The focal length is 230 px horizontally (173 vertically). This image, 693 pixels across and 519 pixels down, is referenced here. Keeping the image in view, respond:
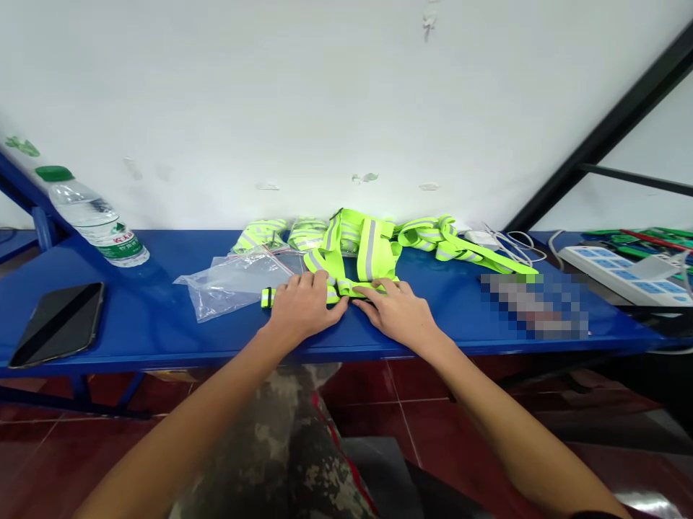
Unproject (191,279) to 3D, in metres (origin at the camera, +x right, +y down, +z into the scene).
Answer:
(-0.254, 0.044, 0.345)

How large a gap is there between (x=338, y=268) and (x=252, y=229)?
216 mm

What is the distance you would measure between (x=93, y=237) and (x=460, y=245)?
0.683m

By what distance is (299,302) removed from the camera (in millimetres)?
306

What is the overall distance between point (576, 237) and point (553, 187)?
0.930ft

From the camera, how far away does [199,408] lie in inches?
8.44

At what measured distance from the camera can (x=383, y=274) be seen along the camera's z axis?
0.423 meters

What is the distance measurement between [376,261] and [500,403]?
278mm

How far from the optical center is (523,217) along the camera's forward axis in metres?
0.643

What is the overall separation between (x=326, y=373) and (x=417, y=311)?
329 mm

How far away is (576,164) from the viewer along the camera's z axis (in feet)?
1.761

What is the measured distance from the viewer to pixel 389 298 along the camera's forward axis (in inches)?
13.10

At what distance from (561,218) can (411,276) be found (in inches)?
20.12

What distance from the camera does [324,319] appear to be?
0.313 metres

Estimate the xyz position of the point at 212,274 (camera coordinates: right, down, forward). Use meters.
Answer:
(-0.247, 0.037, 0.394)

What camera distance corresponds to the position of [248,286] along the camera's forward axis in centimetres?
38.6

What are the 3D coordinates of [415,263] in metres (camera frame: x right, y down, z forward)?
(0.166, 0.012, 0.580)

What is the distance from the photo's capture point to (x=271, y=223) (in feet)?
1.645
